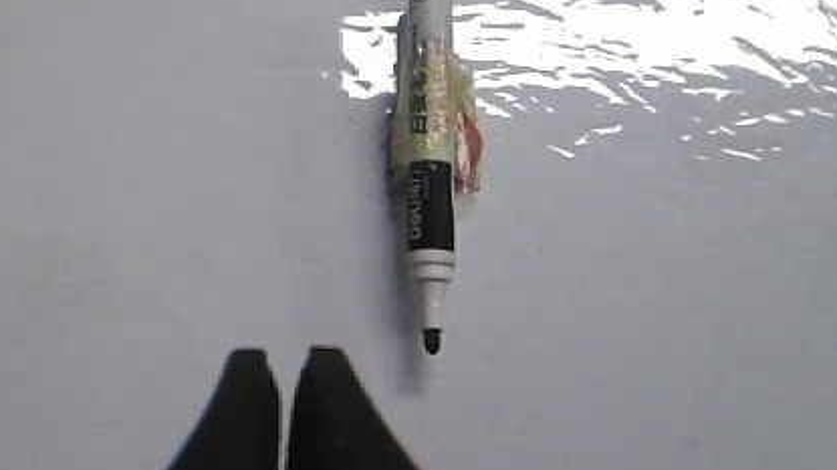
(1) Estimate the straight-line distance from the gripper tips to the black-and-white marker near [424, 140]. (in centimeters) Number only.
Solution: 19.7
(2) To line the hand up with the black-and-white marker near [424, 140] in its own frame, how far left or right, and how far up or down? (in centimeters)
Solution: right by 4.6 / down by 3.6
